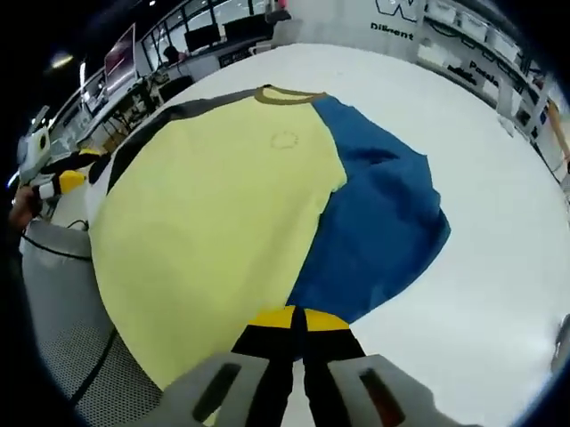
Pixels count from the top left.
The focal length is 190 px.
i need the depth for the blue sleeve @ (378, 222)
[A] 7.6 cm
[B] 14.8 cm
[B]
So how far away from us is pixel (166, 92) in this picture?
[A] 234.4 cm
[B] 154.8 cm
[B]
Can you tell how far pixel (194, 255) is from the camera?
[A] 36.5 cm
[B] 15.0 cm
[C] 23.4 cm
[B]
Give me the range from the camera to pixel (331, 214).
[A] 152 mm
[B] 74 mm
[A]
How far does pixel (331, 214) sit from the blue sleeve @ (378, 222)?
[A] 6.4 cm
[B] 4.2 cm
[B]
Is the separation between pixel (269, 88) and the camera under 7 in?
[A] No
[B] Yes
[A]
